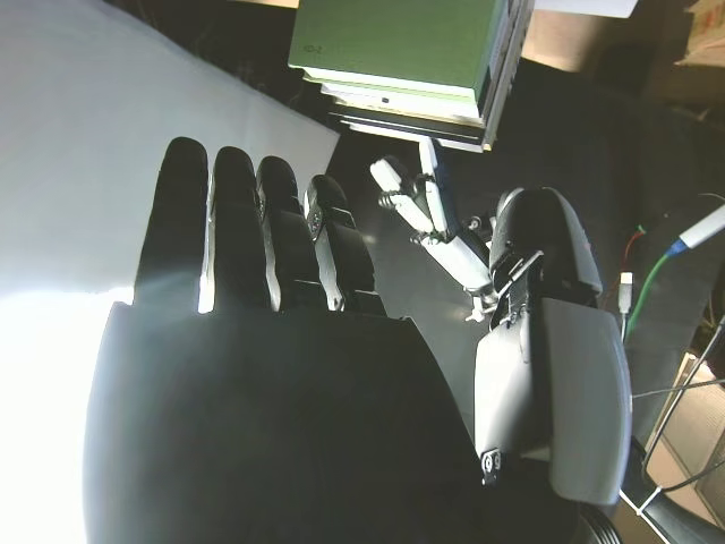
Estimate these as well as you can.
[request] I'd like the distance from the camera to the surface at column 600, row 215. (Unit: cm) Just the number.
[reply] 76.6
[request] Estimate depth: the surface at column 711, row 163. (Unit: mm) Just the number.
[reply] 728
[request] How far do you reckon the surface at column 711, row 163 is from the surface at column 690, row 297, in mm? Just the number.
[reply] 297
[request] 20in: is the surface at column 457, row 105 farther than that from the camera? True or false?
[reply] false
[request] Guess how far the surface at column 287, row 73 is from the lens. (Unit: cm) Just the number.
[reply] 48.3
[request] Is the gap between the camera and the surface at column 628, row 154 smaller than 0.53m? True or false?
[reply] false
